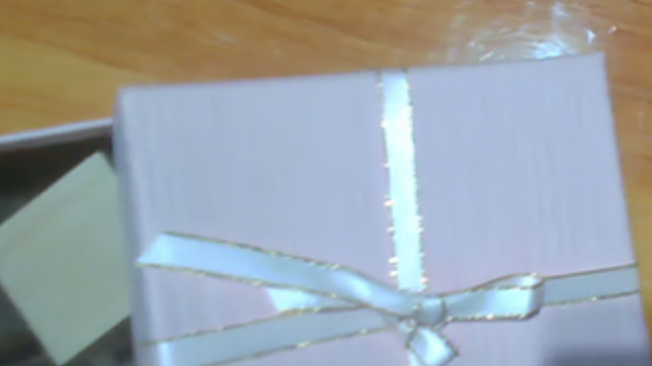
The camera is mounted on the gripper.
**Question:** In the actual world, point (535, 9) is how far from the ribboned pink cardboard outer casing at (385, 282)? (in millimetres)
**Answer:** approx 127 mm

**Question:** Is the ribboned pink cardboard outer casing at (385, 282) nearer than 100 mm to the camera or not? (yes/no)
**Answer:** No

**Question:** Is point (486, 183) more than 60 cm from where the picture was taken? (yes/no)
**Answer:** No

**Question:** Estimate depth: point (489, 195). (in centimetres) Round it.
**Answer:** Close to 27 cm.

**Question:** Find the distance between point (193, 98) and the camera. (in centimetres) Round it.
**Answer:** Point (193, 98) sits about 25 cm away.

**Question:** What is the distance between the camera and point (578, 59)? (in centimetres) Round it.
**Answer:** Its depth is about 29 cm.

